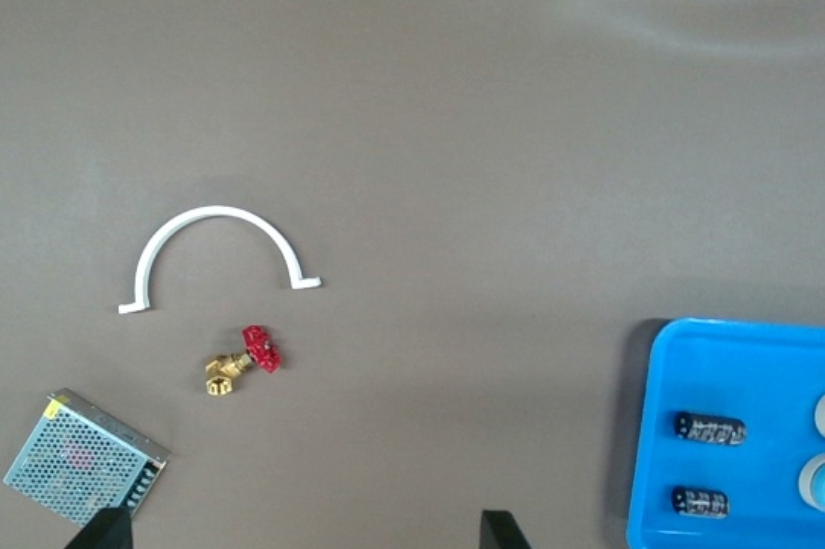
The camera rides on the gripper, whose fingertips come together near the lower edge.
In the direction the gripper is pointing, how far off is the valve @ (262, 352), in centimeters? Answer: 40.4 centimeters
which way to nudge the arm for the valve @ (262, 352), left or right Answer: left
